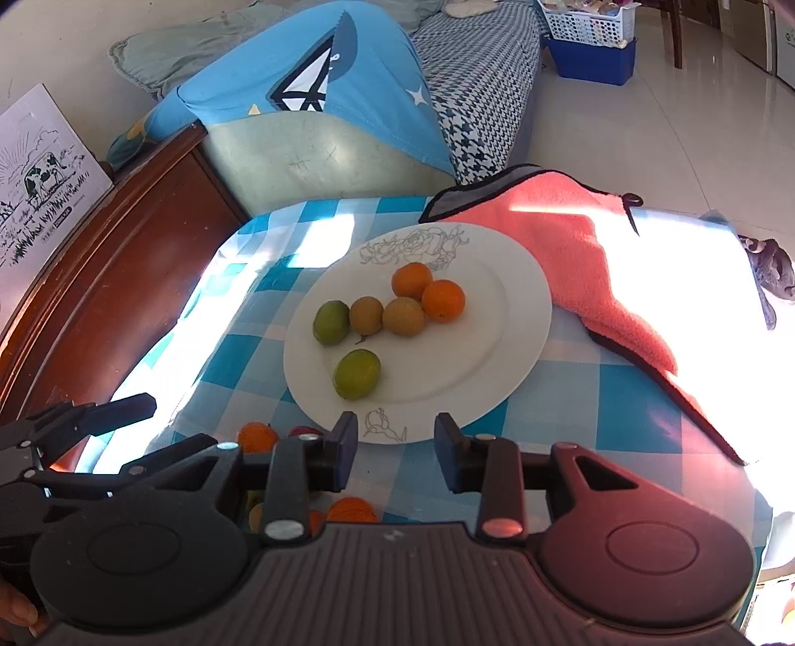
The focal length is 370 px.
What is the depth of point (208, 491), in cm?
6.4
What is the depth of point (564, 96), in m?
1.132
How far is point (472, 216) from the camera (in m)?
0.312
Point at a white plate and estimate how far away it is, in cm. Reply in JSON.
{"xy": [462, 366], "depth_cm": 23.4}
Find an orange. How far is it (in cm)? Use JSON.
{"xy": [442, 297], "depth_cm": 24.7}
